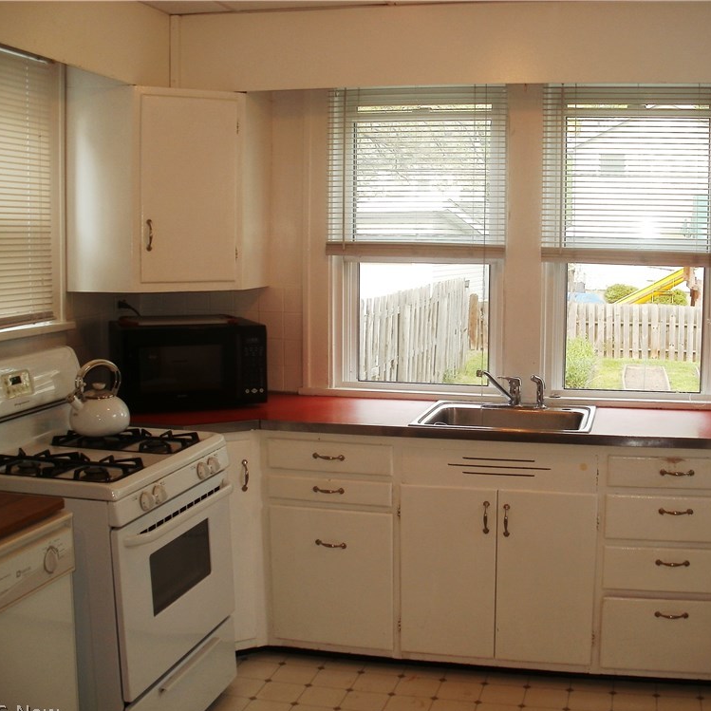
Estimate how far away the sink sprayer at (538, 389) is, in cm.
388.9
